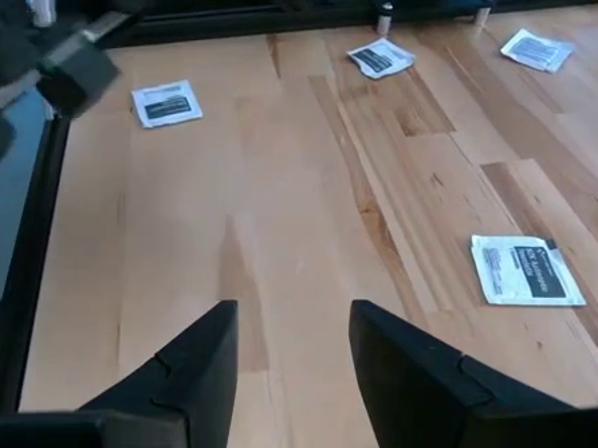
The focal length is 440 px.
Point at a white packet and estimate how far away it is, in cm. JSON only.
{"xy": [523, 270], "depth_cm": 26.7}
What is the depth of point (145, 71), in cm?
40.4
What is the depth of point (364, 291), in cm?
26.0
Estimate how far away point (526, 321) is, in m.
0.247
